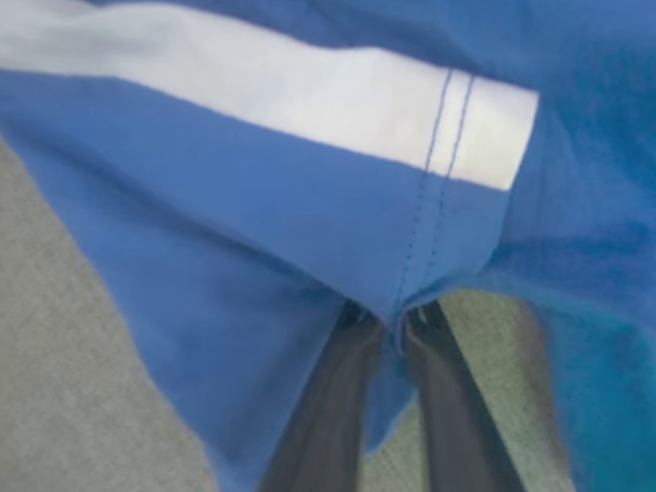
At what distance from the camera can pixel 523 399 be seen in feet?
0.320

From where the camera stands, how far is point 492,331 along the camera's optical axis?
0.096 metres

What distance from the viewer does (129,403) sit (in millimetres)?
126

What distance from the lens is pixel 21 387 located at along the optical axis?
0.449ft

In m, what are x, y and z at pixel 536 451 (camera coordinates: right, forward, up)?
(0.059, 0.097, -0.059)

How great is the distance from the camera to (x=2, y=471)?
147 mm

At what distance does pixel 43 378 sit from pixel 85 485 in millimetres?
40

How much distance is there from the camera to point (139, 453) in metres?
0.127

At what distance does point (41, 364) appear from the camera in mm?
132

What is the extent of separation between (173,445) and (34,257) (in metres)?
0.075

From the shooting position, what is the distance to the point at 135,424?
12.6 centimetres

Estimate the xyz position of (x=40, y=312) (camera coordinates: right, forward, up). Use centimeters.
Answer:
(-9.3, 12.9, -2.2)

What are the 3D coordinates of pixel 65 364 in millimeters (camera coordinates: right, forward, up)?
(-85, 130, -39)

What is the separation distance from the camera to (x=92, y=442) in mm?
131
